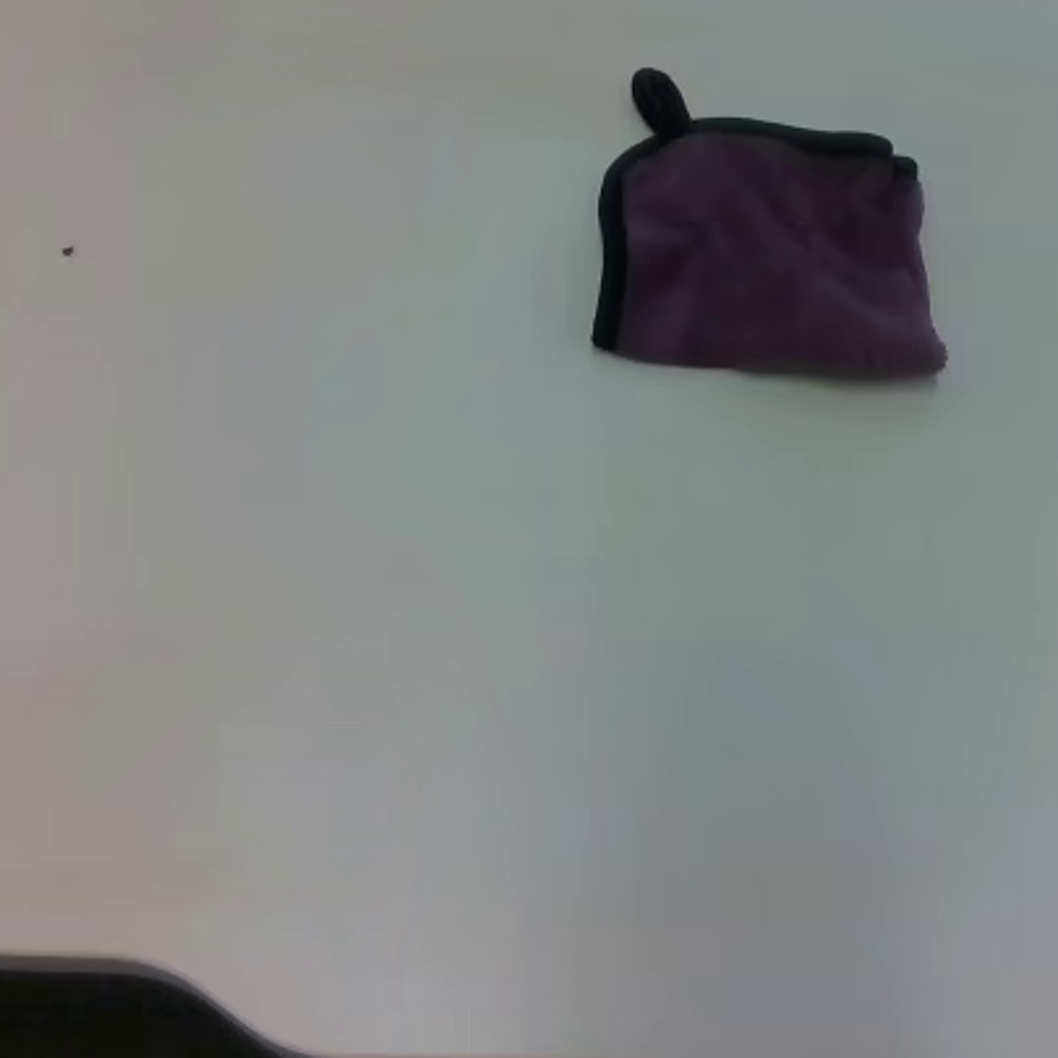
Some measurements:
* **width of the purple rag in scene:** 12.1 cm
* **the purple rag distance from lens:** 58.0 cm
